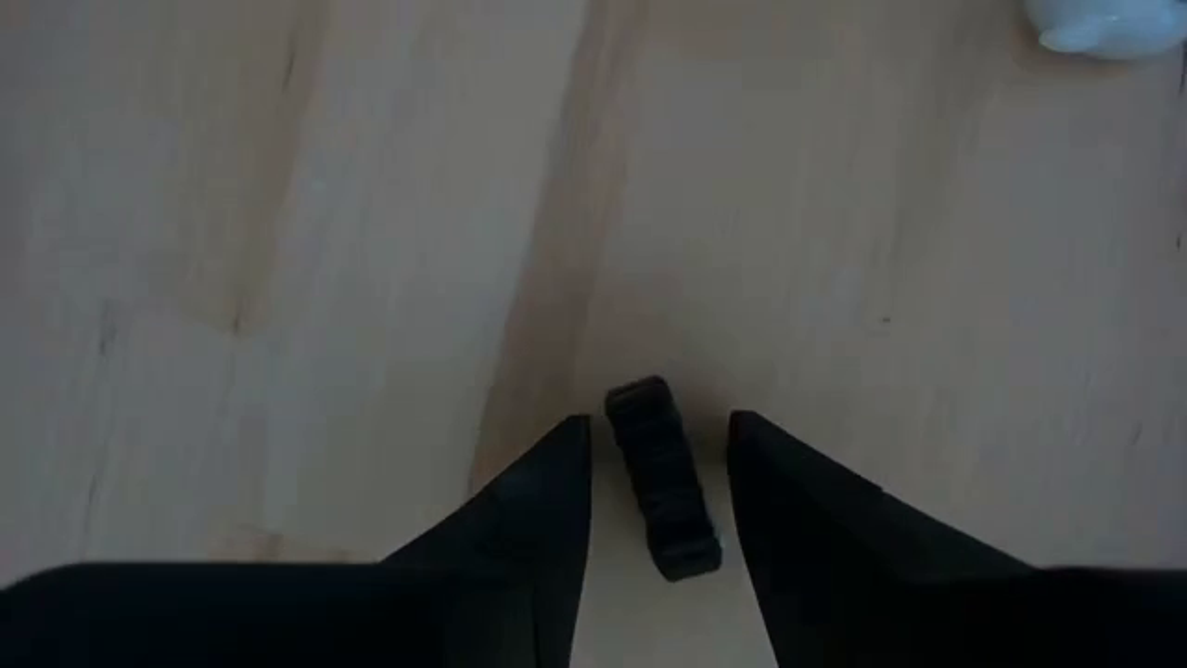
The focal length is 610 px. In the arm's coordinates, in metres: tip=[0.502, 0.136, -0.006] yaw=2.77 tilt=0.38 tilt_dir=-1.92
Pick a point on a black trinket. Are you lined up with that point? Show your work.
Black trinket: pixel (663, 481)
Going straight down, the gripper lands at: (655, 439)
Gap right in the picture ≈ 0.001 m
Gap up in the picture ≈ -0.005 m
Picture right, in the arm's axes = (cos(yaw), sin(yaw)) = (cos(2.77), sin(2.77)) = (-0.932, 0.363)
Picture up, in the arm's axes = (-sin(yaw), cos(yaw)) = (-0.363, -0.932)
Move = gap right × picture right + gap up × picture up = 0.001 × (-0.932, 0.363) + (-0.005) × (-0.363, -0.932) = (0.001, 0.005) m
Target = tip + move = (0.502, 0.136) + (0.001, 0.005) = (0.503, 0.141) m
Distance to move = √(0.001² + 0.005²) = 0.005 m
Lined up (within 0.02 m)? 0.005 < 0.02, so yes
